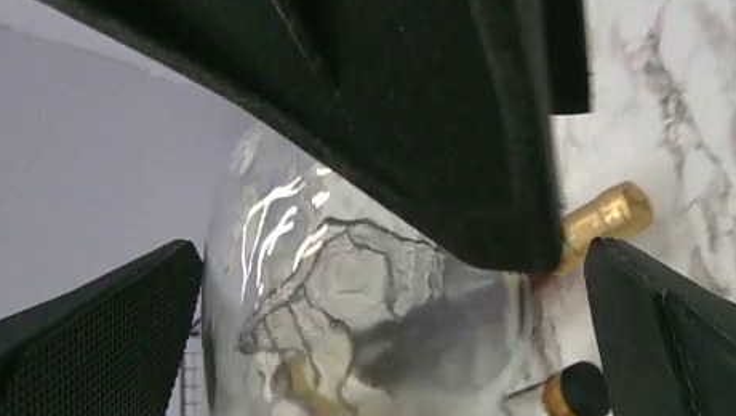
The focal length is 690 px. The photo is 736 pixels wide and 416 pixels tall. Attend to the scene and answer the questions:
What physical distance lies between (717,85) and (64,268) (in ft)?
1.98

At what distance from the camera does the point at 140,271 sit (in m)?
0.12

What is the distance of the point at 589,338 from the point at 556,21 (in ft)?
1.14

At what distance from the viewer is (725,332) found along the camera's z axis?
3.54 inches

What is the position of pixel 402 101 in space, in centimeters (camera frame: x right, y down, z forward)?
(0.4, -1.1, 7.2)

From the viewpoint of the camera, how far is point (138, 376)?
4.75 inches

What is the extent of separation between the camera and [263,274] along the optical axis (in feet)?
0.38

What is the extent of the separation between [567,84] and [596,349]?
0.34 meters

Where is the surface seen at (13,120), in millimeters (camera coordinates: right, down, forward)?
(-351, -88, 712)

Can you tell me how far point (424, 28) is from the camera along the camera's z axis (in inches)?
2.54

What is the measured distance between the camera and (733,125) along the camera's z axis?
0.36 metres

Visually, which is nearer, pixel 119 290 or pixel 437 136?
pixel 437 136

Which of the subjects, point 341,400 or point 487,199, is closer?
point 487,199

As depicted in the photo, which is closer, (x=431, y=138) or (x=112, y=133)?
(x=431, y=138)

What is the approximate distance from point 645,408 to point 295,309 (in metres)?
0.06

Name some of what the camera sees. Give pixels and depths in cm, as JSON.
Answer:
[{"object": "black cap", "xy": [573, 392], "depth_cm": 33.2}, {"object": "gold cap", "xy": [605, 212], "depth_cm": 36.0}]

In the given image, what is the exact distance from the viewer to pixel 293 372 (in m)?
0.11

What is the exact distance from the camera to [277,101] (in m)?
0.08
